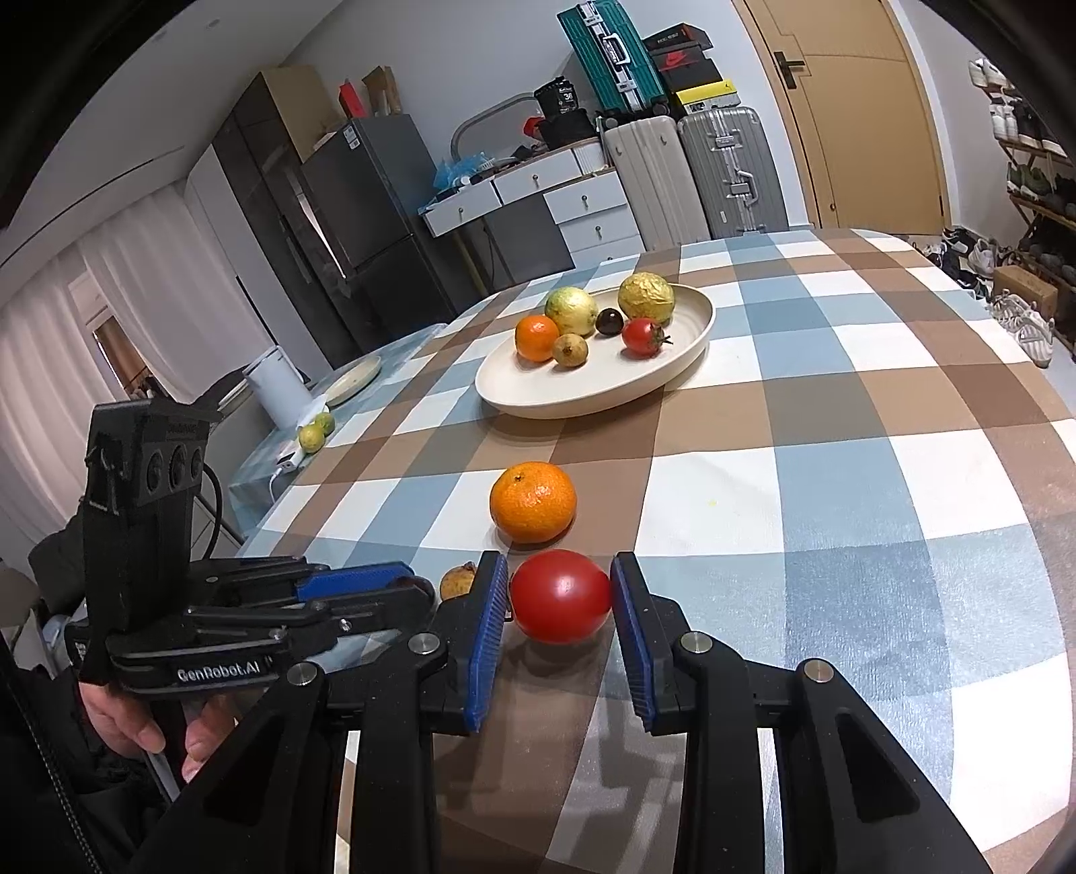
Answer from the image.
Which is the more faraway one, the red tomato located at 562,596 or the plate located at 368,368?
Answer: The plate is farther.
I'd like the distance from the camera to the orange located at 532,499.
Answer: Somewhere near 18.7 centimeters.
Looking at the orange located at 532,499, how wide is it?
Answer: Roughly 4.1 centimeters.
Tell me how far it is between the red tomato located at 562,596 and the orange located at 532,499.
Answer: Close to 7.4 centimeters.
